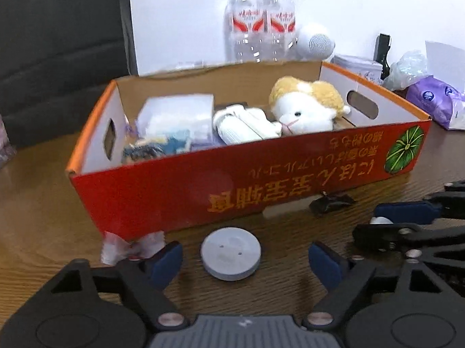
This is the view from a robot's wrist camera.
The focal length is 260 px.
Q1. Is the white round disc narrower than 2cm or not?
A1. Nope.

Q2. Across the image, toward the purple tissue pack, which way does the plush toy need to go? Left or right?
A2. right

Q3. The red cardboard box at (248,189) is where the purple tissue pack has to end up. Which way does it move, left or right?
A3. left

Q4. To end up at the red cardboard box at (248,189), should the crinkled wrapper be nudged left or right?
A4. right

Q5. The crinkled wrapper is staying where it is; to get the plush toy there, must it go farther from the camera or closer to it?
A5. closer

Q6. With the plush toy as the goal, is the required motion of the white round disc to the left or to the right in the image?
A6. right

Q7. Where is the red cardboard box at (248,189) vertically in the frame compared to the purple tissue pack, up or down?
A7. down

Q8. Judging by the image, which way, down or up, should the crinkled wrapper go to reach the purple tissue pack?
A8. up

